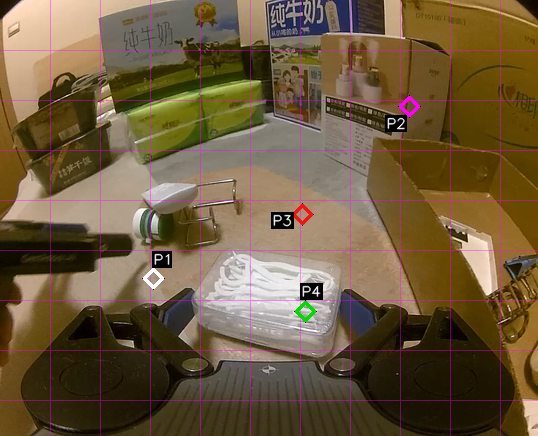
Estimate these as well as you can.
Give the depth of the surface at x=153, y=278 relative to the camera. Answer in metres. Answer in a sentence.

The camera is separated from the surface at x=153, y=278 by 0.197 m.

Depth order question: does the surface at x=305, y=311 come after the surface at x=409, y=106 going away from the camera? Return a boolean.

false

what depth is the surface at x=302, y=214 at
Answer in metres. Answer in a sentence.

The surface at x=302, y=214 lies at roughly 0.249 m from the camera.

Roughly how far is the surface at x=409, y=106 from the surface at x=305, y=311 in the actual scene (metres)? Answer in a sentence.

From the surface at x=409, y=106 to the surface at x=305, y=311 it is 0.234 m.

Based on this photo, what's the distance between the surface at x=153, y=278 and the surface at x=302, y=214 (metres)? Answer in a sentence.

Measured point to point, the surface at x=153, y=278 and the surface at x=302, y=214 are 0.153 m apart.

